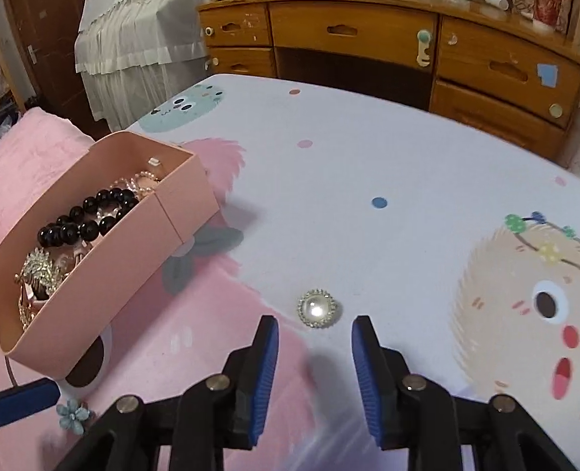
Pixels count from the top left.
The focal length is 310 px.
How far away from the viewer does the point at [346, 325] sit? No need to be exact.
~148 mm.

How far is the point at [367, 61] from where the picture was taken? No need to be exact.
~699 mm.

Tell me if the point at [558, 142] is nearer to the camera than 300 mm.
No.

